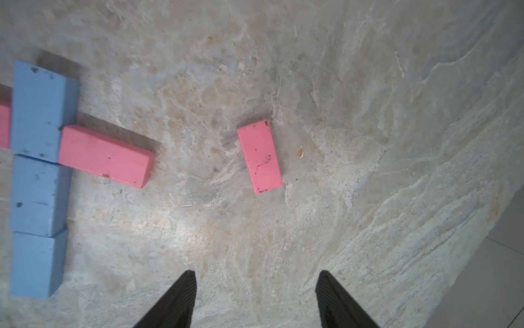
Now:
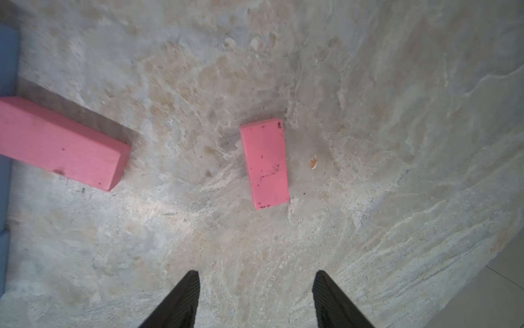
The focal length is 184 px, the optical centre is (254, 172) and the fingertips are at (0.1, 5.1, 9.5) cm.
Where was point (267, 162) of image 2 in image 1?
[260, 154]
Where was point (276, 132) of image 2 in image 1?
[265, 129]
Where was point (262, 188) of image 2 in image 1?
[259, 175]
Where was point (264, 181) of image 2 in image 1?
[260, 169]
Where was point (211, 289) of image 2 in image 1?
[226, 273]
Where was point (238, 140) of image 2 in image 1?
[237, 139]
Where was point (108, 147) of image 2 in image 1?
[140, 153]
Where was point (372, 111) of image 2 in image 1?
[343, 105]
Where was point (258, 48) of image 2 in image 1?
[244, 68]
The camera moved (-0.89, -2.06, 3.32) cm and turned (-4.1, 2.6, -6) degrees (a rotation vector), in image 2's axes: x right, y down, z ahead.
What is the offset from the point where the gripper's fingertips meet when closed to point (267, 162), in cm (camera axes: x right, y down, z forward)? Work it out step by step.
In image 1: (260, 154)
Lens distortion: small
Corrected for the turn = (260, 154) rotated by (4.1, -2.6, 6) degrees = (254, 141)
Disparity in y = 141 − 162 = -21 px
Pixels from centre = 141 − 172 = -31 px
Depth = (focal length × move down − pixels from centre × move ahead) ÷ disparity = (184 × (-2.06) − (-31) × 3.32) ÷ (-21) = (-379.04 − (-102.92)) ÷ (-21) = -276.12 ÷ (-21) = 13.1 cm
Right of the camera = (x − centre x) × depth ÷ focal length = (267 − 254) × 13.1 ÷ 184 = 0.9 cm
Down from the camera = (y − centre y) × depth ÷ focal length = (162 − 172) × 13.1 ÷ 184 = -0.7 cm
Offset = (right, down, depth) − fingertips = (0.9, -0.7, 13.1) − (0.1, 5.1, 9.5) = (0.8, -5.8, 3.6) cm
Between the fingers? no
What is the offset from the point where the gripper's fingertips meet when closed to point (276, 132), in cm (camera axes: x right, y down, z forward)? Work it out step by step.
In image 1: (265, 129)
Lens distortion: small
Corrected for the turn = (265, 129) rotated by (4.1, -2.6, 6) degrees = (262, 116)
Disparity in y = 116 − 132 = -16 px
Pixels from centre = 116 − 172 = -56 px
Depth = (focal length × move down − pixels from centre × move ahead) ÷ disparity = (184 × (-2.06) − (-56) × 3.32) ÷ (-16) = (-379.04 − (-185.92)) ÷ (-16) = -193.12 ÷ (-16) = 12.1 cm
Right of the camera = (x − centre x) × depth ÷ focal length = (276 − 254) × 12.1 ÷ 184 = 1.4 cm
Down from the camera = (y − centre y) × depth ÷ focal length = (132 − 172) × 12.1 ÷ 184 = -2.6 cm
Offset = (right, down, depth) − fingertips = (1.4, -2.6, 12.1) − (0.1, 5.1, 9.5) = (1.3, -7.7, 2.6) cm
Between the fingers? no
